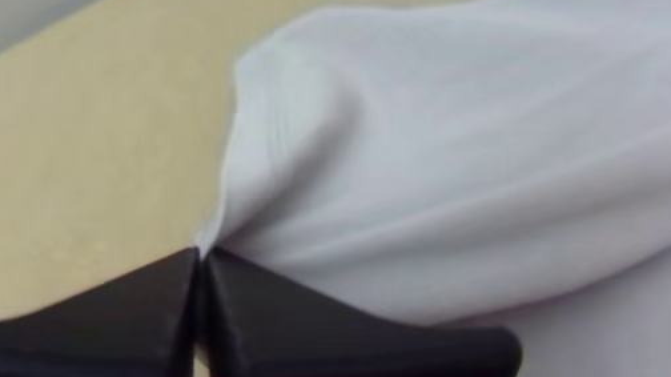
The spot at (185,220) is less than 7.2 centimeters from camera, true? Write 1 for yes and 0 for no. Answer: 0
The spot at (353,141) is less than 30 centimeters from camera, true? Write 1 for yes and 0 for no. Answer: 1
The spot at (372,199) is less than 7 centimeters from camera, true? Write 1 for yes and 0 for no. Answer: 0
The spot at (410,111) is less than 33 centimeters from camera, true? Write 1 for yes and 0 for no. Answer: 1
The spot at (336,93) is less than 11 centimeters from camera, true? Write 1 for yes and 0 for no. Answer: 0
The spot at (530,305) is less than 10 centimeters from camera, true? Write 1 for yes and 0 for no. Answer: 0
